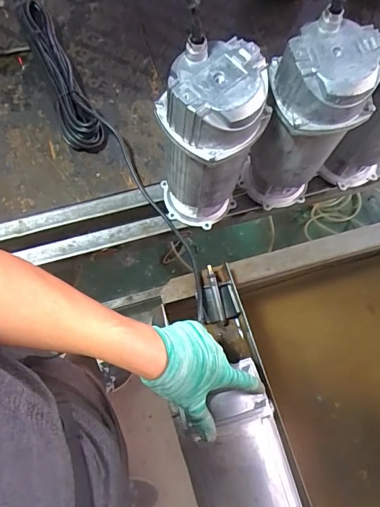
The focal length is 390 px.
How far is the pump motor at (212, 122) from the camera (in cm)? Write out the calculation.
Endpoints: (250, 41), (173, 219)
Physical size: about 29.3 cm
Size in the image = sqrt((250 - 173)^2 + (219 - 41)^2) = 194 px
Depth = focal length * physical size / size in the image = 390 * 29.3 / 194 = 58.9 cm
